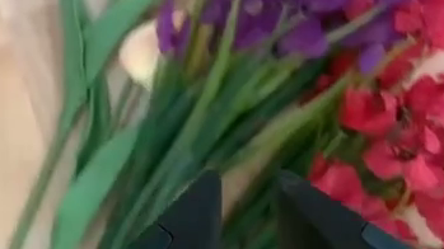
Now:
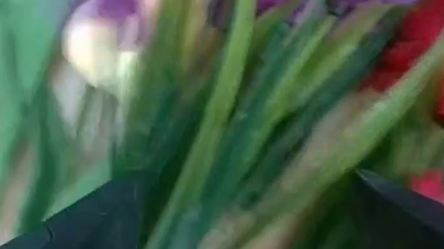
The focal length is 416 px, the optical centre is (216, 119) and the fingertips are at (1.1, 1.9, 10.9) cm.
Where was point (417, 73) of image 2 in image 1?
[327, 96]
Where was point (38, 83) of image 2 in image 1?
[98, 75]
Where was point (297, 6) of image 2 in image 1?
[253, 52]
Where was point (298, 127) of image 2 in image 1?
[255, 118]
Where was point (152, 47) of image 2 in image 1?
[170, 63]
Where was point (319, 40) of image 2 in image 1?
[267, 70]
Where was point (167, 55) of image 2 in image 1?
[179, 69]
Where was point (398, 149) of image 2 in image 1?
[317, 140]
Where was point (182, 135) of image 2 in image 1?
[182, 115]
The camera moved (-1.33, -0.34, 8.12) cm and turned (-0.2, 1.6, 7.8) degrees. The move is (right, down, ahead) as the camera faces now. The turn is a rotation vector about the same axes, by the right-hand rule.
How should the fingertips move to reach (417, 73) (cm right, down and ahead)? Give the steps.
Same point in image 1: (327, 96)
Lens distortion: small
With the camera's turn undone = (327, 96) rotated by (0.2, -1.6, -7.8) degrees = (311, 81)
Disparity in x = 311 - 417 = -106 px
Pixels from centre = 311 - 216 = 95 px
Depth = (focal length * move right - pixels from centre * move ahead) / disparity = (416 * (-1.33) - 95 * 8.12) / (-106) = (-553.28 - 771.4) / (-106) = -1324.68 / (-106) = 12.5 cm
Right of the camera = (x - centre x) * depth / focal length = (417 - 216) * 12.5 / 416 = 6.0 cm
Down from the camera = (y - centre y) * depth / focal length = (73 - 119) * 12.5 / 416 = -1.4 cm
Offset = (right, down, depth) - fingertips = (6.0, -1.4, 12.5) - (1.1, 1.9, 10.9) = (4.9, -3.3, 1.6) cm
Between the fingers? no
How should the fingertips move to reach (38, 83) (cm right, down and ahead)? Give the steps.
Same point in image 1: (98, 75)
Lens distortion: small
With the camera's turn undone = (98, 75) rotated by (0.2, -1.6, -7.8) degrees = (80, 91)
Disparity in x = 80 - 38 = 42 px
Pixels from centre = 80 - 216 = -136 px
Depth = (focal length * move right - pixels from centre * move ahead) / disparity = (416 * (-1.33) - (-136) * 8.12) / 42 = (-553.28 - (-1104.32)) / 42 = 551.04 / 42 = 13.1 cm
Right of the camera = (x - centre x) * depth / focal length = (38 - 216) * 13.1 / 416 = -5.6 cm
Down from the camera = (y - centre y) * depth / focal length = (83 - 119) * 13.1 / 416 = -1.1 cm
Offset = (right, down, depth) - fingertips = (-5.6, -1.1, 13.1) - (1.1, 1.9, 10.9) = (-6.7, -3.0, 2.2) cm
Between the fingers? no
